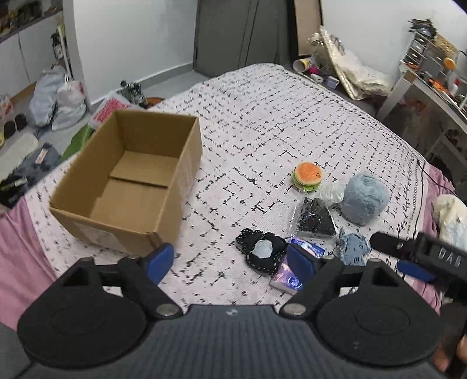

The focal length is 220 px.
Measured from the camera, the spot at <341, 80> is 697 mm away.
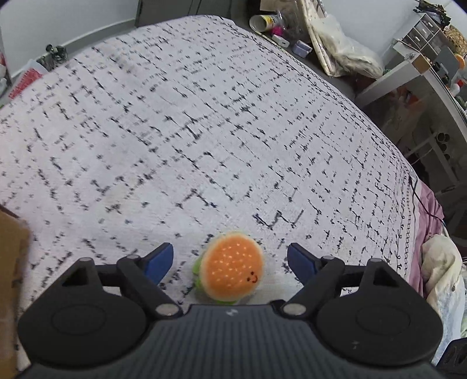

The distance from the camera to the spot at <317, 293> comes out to 68 mm.
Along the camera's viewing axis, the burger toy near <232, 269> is 154 mm out.
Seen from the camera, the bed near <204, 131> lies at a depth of 236 mm.
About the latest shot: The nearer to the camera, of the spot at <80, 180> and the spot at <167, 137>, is the spot at <80, 180>.
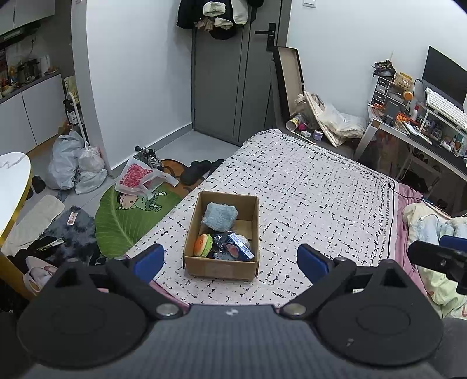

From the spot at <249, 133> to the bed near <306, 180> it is 1044 mm.
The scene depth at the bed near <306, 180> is 749 mm.
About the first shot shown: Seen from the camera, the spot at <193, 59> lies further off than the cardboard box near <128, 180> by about 1177 mm.
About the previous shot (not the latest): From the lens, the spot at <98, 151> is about 190 mm away.
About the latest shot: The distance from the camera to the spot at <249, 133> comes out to 1687 mm.
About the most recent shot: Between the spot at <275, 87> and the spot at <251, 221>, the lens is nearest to the spot at <251, 221>.
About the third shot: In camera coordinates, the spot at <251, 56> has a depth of 1296 mm.
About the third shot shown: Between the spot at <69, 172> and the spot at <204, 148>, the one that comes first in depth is the spot at <69, 172>.
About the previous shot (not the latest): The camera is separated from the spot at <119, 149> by 197 mm.
